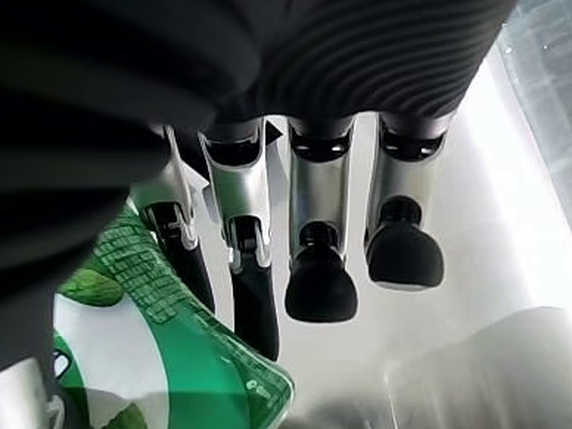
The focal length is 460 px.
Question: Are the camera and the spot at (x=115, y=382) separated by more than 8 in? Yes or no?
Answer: No.

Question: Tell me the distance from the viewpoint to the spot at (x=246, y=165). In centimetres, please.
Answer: 12 cm.

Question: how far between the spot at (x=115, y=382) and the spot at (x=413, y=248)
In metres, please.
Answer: 0.07 m.

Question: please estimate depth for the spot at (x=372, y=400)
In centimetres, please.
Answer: 15 cm.

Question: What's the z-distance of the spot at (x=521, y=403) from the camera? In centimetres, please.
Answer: 14 cm.

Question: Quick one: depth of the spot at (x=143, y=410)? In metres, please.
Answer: 0.09 m.

